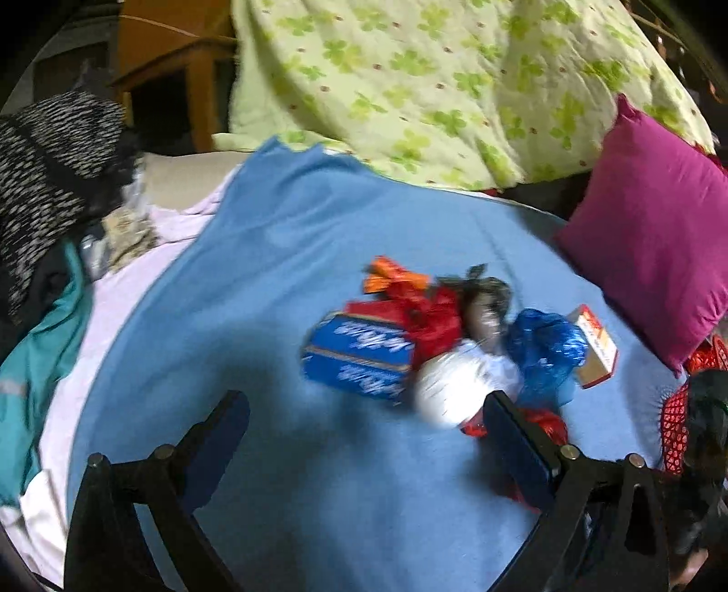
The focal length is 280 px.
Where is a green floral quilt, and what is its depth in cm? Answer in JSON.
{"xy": [446, 93], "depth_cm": 61.8}
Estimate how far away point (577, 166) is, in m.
0.481
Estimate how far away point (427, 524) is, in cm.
16.1
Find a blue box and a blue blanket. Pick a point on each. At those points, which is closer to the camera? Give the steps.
Blue box: pixel (355, 354), depth ≈ 22.8 cm
Blue blanket: pixel (340, 492), depth ≈ 18.0 cm
Depths: 18.0 < 22.8
Closer to the camera: blue blanket
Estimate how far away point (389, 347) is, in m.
0.227
